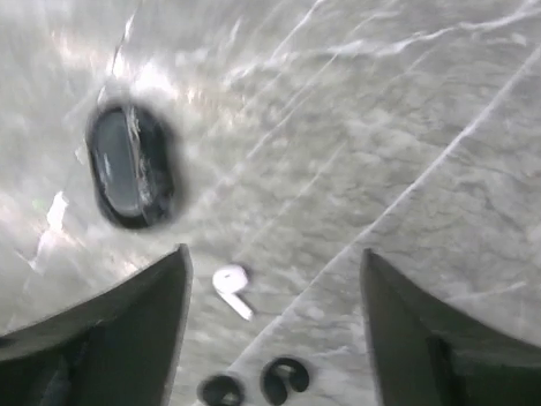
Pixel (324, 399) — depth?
roughly 25.2 centimeters
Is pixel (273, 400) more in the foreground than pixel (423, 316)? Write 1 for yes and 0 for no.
0
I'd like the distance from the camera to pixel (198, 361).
roughly 25.3 centimeters
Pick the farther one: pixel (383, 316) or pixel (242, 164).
pixel (242, 164)
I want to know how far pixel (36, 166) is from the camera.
roughly 25.2 centimeters
